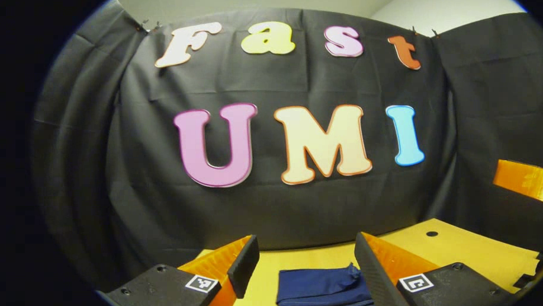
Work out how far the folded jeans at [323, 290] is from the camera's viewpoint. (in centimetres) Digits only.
38.4
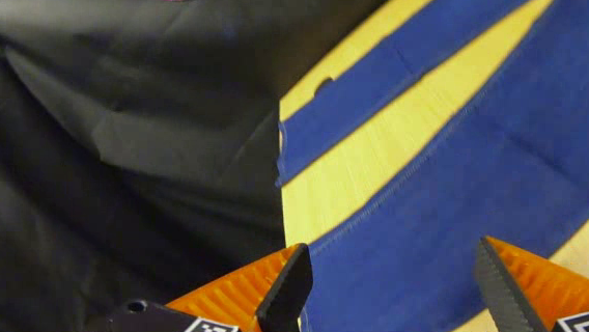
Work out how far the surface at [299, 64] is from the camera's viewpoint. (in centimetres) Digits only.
76.3
